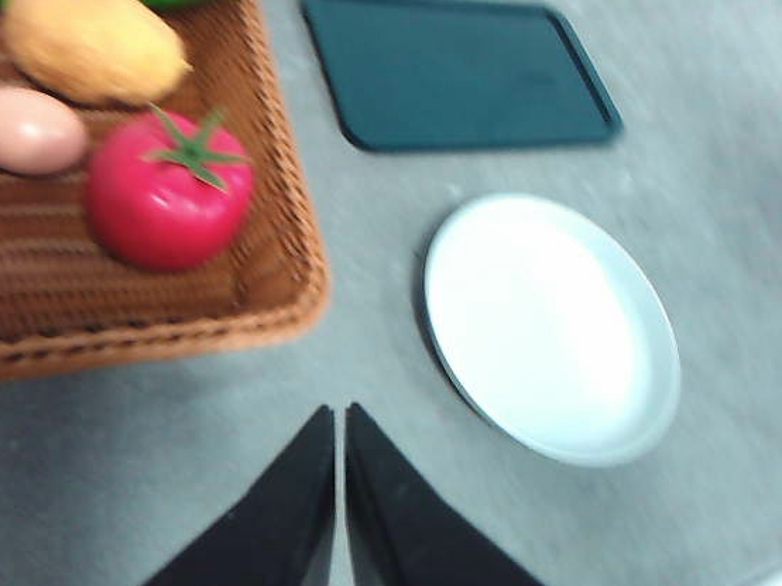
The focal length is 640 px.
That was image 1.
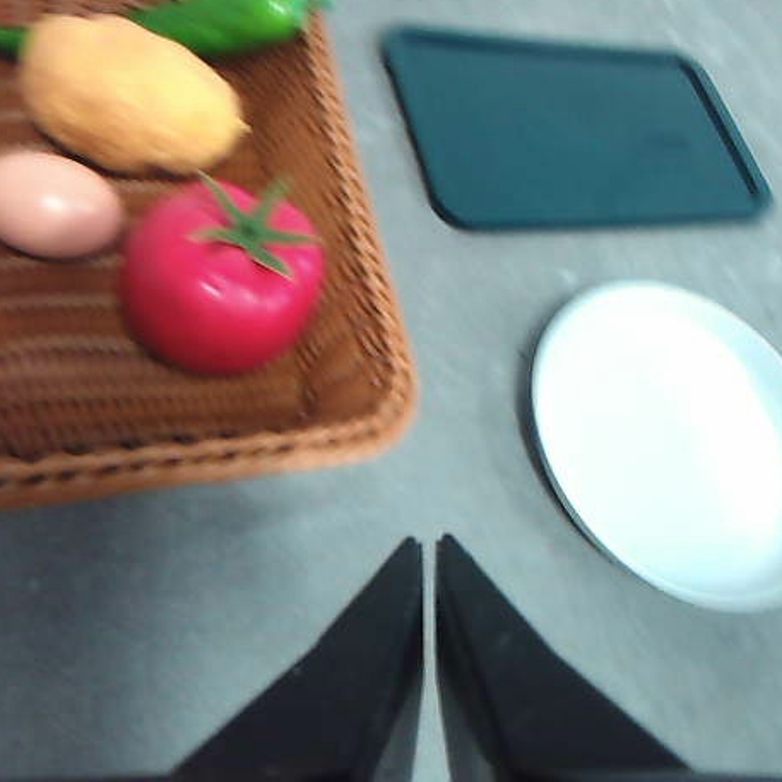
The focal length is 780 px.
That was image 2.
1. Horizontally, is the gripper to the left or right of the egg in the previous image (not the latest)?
Right
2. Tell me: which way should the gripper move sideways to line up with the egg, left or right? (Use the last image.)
Left
